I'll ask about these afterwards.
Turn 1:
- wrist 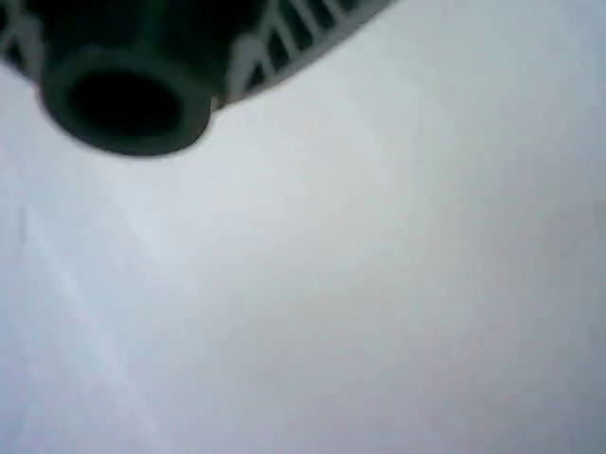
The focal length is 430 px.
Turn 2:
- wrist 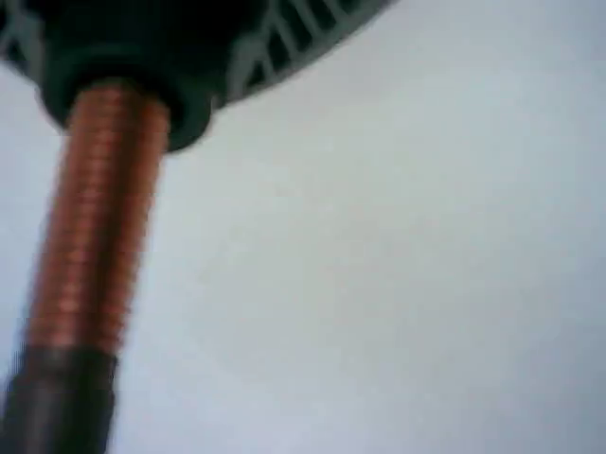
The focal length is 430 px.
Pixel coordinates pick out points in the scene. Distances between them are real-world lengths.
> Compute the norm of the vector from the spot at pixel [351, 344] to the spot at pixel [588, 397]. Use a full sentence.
Between the spot at pixel [351, 344] and the spot at pixel [588, 397], the distance is 12.9cm.
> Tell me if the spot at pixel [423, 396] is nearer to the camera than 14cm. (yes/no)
No.
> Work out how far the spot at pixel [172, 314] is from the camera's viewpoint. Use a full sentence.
From the lens, the spot at pixel [172, 314] is about 22.0cm away.
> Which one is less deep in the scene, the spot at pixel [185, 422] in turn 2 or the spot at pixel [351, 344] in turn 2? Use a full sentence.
Between the spot at pixel [351, 344] in turn 2 and the spot at pixel [185, 422] in turn 2, the nearer to the camera turns out to be the spot at pixel [185, 422] in turn 2.
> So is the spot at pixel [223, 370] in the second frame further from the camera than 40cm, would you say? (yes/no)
No.
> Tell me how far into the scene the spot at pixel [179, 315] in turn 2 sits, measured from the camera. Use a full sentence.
The spot at pixel [179, 315] in turn 2 is at a depth of 22.1cm.
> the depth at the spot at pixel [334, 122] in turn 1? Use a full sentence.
Seen from the camera, the spot at pixel [334, 122] in turn 1 lies at a depth of 18.6cm.
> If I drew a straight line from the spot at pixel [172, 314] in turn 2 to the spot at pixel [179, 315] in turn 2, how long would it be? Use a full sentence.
The distance separating the spot at pixel [172, 314] in turn 2 and the spot at pixel [179, 315] in turn 2 is roughly 0.3cm.
